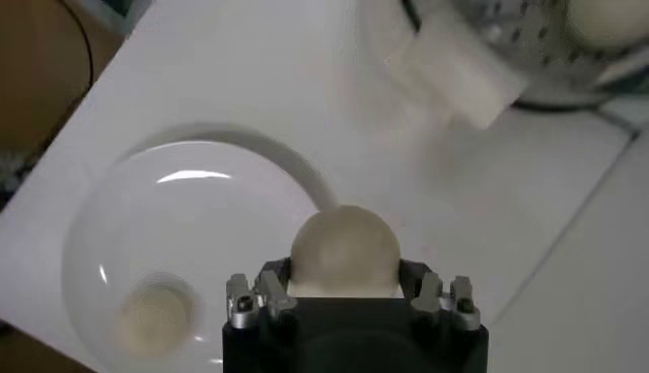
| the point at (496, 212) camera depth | 45.7 centimetres |
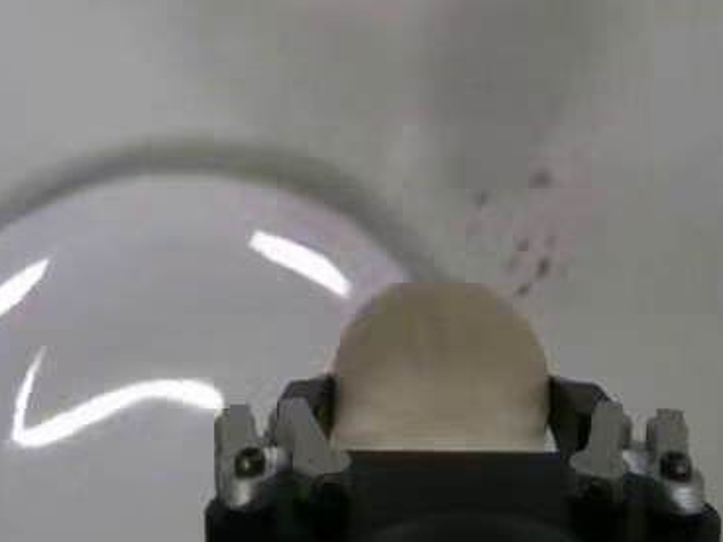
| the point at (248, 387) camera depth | 38.4 centimetres |
